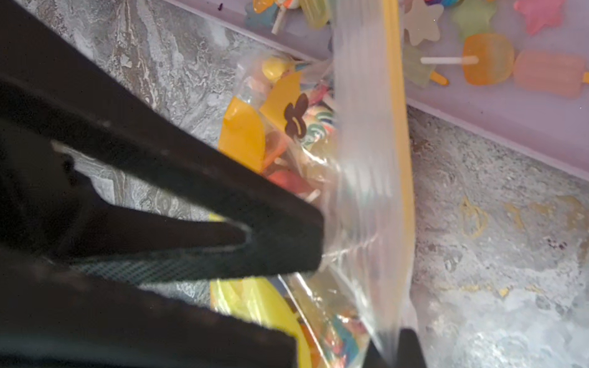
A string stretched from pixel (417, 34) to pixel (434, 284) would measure 11 cm.
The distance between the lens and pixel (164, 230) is 11 cm.
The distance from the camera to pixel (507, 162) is 17 cm.
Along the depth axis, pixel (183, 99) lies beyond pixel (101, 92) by 22 cm.
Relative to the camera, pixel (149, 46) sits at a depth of 33 cm.
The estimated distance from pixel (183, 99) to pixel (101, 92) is 23 cm.
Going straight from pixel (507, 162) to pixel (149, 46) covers 27 cm.
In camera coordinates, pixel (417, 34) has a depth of 19 cm.
